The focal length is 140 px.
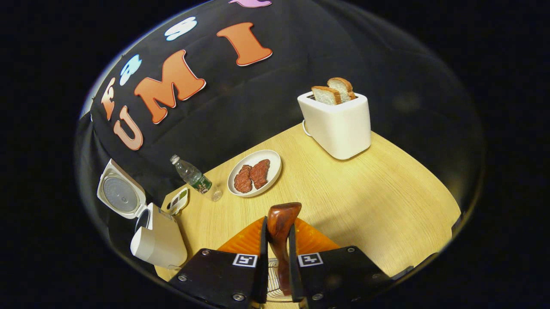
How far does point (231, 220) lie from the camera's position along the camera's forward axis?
332 mm

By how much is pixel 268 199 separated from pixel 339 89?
0.353 meters

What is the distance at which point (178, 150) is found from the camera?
606mm

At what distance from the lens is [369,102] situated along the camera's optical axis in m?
0.567

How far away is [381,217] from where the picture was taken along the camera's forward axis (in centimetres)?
17.5

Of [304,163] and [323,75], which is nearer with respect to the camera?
[304,163]

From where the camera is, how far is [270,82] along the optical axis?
1.666 feet

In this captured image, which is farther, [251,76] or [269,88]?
[269,88]

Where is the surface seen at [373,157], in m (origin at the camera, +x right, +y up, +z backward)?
(0.249, 0.000, -0.289)

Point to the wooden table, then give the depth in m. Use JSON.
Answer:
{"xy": [378, 201], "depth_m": 0.203}

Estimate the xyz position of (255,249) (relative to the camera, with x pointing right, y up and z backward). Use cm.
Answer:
(-1.6, -8.0, -8.3)

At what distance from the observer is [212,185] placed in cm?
42.2

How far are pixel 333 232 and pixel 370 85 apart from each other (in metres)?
0.780

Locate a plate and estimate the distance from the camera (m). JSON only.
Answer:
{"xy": [275, 161], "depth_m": 0.453}

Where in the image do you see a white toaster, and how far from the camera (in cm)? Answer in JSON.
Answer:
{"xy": [337, 122], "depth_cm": 25.0}

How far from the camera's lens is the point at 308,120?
1.258 ft

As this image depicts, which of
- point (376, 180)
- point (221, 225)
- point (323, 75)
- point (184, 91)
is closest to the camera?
point (376, 180)

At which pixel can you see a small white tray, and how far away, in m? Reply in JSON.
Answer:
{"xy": [178, 200], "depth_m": 0.527}

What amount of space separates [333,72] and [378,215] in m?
0.664

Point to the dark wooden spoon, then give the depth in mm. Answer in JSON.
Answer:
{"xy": [281, 218], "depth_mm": 113}

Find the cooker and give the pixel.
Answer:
(157, 242)

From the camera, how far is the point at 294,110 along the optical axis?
0.607 m

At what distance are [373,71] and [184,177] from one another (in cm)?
94.7
